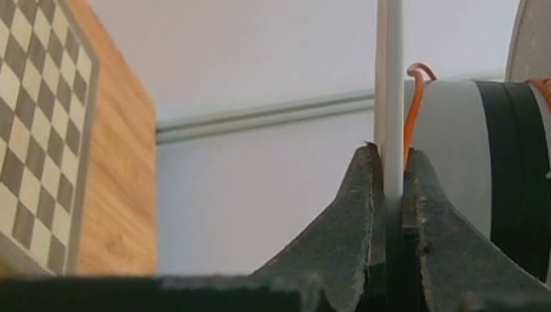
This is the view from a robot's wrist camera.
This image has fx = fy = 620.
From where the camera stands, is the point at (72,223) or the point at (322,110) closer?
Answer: the point at (72,223)
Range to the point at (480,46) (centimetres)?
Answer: approx. 98.7 cm
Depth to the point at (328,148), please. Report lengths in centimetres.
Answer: approx. 106.6 cm
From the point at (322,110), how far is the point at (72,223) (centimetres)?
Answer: approx. 55.1 cm
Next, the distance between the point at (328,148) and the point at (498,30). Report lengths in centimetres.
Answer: approx. 34.7 cm
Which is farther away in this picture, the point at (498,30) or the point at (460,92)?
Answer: the point at (498,30)
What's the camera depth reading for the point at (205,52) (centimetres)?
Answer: approx. 92.8 cm
